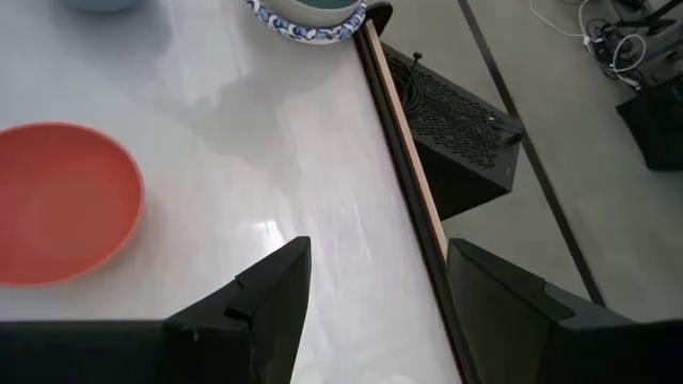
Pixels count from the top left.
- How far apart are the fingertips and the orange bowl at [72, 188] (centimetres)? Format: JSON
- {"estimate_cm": 38.8}
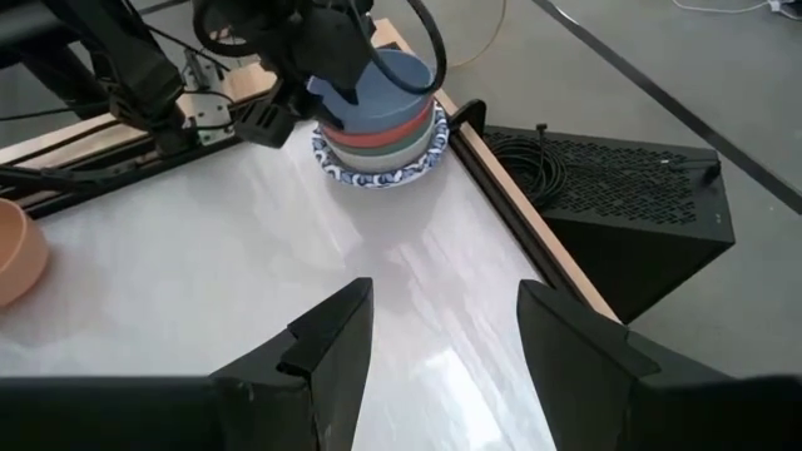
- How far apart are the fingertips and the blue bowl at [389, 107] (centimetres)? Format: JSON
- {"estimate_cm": 39.6}
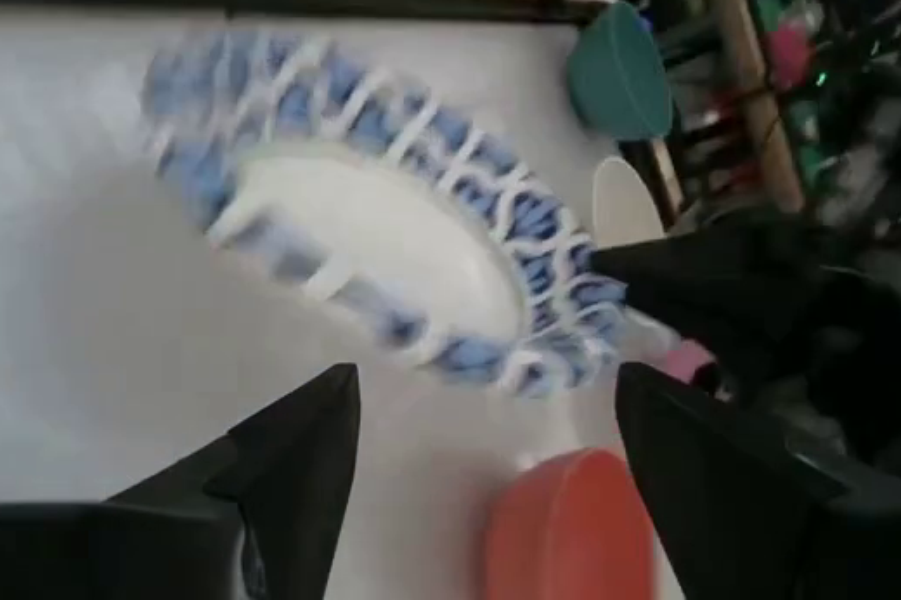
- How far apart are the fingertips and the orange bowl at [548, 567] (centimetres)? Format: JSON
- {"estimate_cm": 24.3}
